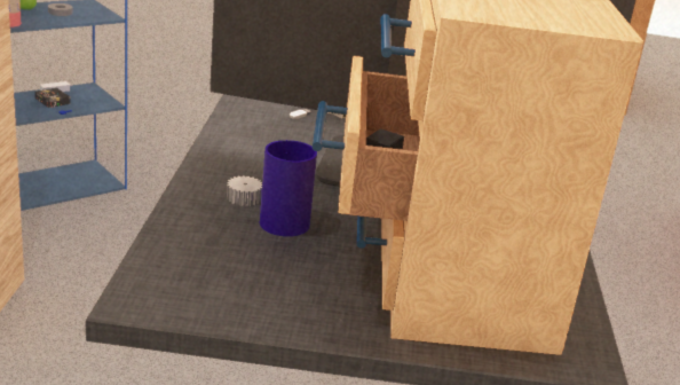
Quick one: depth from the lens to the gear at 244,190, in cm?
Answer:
125.9 cm.
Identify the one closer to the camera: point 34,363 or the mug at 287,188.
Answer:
The mug at 287,188.
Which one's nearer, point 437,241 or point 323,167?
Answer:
Point 437,241.
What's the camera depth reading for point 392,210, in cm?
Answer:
98.8 cm.
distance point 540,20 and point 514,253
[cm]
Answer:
24.3 cm.
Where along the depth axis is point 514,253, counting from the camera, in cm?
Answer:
97.4 cm.
